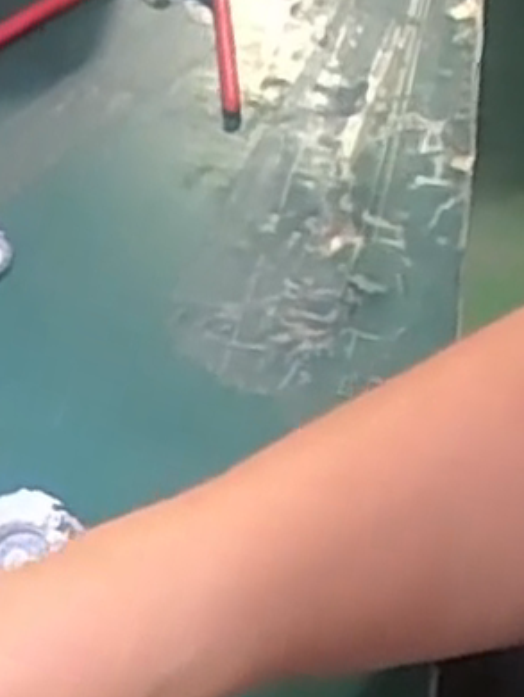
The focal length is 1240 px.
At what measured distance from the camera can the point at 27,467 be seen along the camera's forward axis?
42.5cm

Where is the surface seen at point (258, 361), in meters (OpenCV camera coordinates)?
(-0.002, 0.005, 0.450)

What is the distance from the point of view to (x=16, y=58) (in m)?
0.58

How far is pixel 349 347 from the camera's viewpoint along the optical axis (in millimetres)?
453

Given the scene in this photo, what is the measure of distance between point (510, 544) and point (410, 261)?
0.604ft

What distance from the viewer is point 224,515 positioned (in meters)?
0.30

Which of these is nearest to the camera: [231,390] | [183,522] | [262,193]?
[183,522]

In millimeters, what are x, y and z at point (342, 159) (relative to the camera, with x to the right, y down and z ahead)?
(33, -78, 525)

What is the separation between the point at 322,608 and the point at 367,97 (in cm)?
31.0

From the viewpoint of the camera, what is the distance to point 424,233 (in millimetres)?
495

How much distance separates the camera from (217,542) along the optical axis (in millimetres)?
295

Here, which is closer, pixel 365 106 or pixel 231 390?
pixel 231 390

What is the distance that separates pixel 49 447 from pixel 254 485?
0.14m

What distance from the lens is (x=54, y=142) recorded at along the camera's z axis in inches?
21.34

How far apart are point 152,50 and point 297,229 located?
0.14 meters

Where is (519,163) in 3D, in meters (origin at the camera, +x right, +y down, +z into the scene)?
(0.324, -0.235, 1.633)

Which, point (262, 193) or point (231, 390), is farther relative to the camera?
point (262, 193)

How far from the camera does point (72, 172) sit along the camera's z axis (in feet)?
1.72

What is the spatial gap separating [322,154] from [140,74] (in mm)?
101

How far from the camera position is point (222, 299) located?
1.550 feet

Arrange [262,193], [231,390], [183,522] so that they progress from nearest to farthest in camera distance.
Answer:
1. [183,522]
2. [231,390]
3. [262,193]

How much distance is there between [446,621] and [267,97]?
29.9 cm
